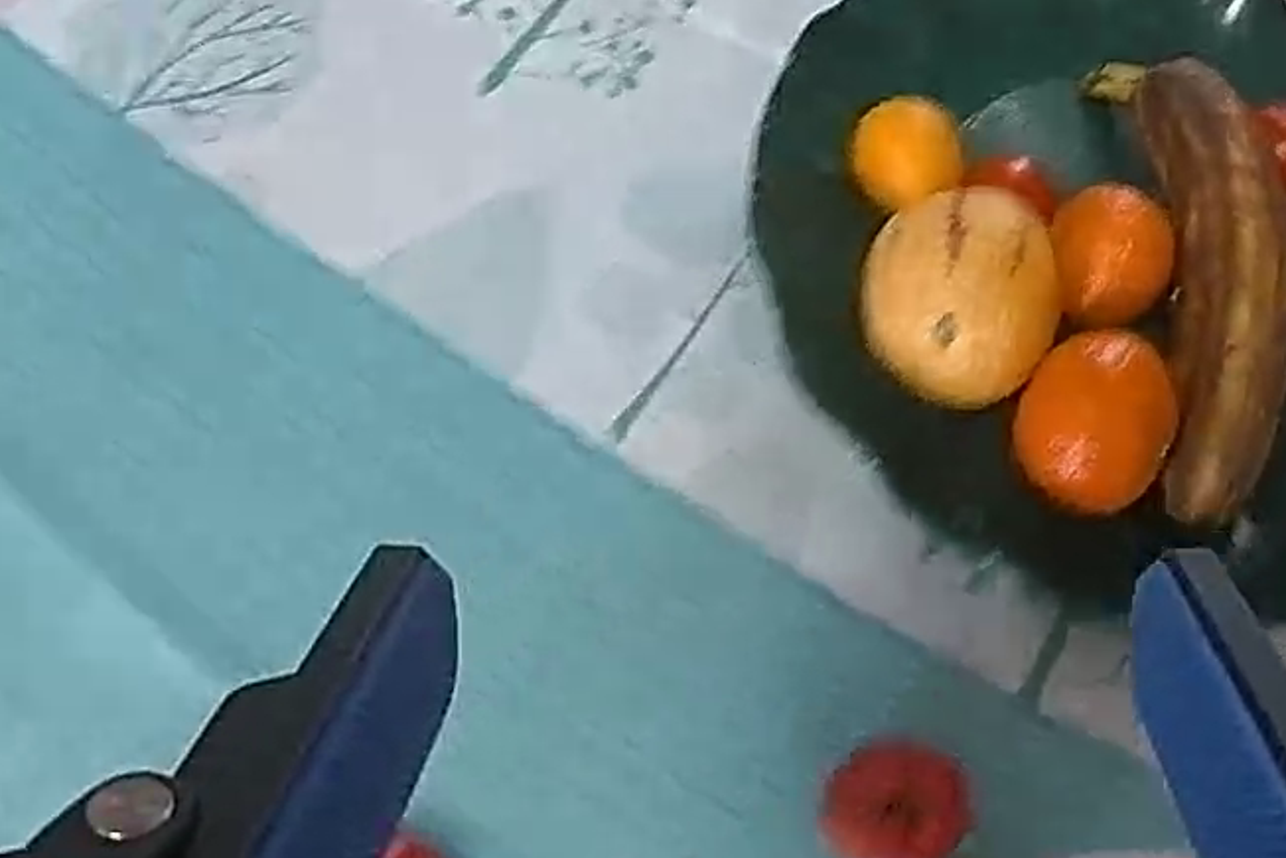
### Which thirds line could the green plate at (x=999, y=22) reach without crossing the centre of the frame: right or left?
right

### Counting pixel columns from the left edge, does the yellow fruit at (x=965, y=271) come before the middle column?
no

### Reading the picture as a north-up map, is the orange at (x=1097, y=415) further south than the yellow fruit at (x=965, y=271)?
yes

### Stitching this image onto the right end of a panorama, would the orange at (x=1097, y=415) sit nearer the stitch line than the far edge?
no

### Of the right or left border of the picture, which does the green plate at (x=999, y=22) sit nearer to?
right

